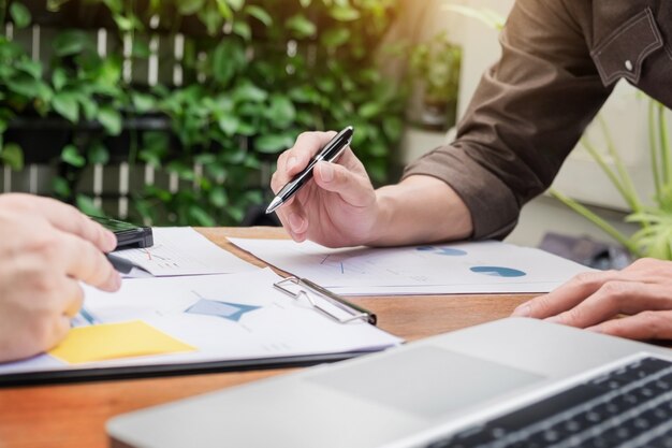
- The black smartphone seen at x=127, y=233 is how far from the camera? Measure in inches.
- 43.9 inches
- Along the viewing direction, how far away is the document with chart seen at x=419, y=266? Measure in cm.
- 112.4 centimeters
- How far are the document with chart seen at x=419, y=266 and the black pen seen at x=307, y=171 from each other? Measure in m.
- 0.117 meters
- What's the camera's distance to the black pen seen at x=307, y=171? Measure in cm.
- 112.7 centimeters
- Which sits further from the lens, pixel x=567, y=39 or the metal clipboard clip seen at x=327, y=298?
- pixel x=567, y=39
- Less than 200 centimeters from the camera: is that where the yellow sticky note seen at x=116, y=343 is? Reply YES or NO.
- YES
